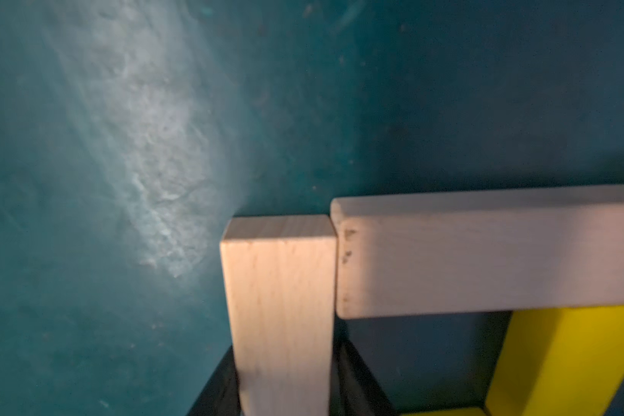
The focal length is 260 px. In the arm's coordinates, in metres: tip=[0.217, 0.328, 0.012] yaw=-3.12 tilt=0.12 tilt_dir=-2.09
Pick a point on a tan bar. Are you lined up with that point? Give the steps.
Tan bar: pixel (280, 285)
Going straight down, the gripper lands at: (286, 367)
Gap right in the picture ≈ -0.002 m
Gap up in the picture ≈ 0.042 m
Picture right, in the arm's axes = (cos(yaw), sin(yaw)) = (cos(-3.12), sin(-3.12)) = (-1.000, -0.022)
Picture up, in the arm's axes = (-sin(yaw), cos(yaw)) = (0.022, -1.000)
Move = gap right × picture right + gap up × picture up = -0.002 × (-1.000, -0.022) + 0.042 × (0.022, -1.000) = (0.003, -0.042) m
New position = tip + move = (0.217, 0.328) + (0.003, -0.042) = (0.220, 0.286) m
Length of the move = √(0.003² + (-0.042)²) = 0.042 m
Lined up (within 0.02 m)? 0.042 ≥ 0.02, so no
